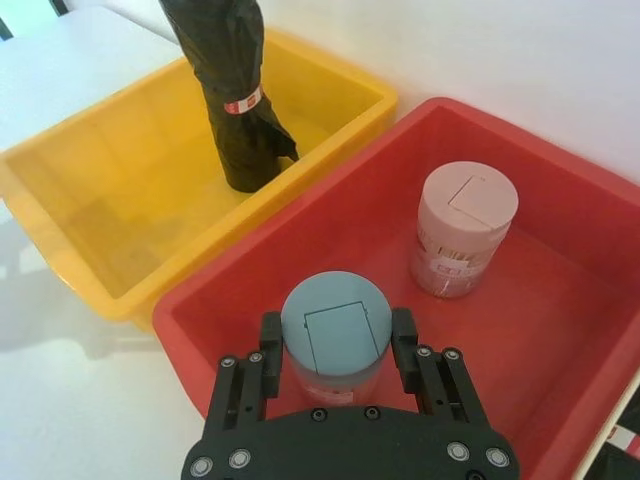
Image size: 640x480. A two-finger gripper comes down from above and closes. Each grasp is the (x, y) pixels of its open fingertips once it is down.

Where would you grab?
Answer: [[400, 210], [520, 248]]

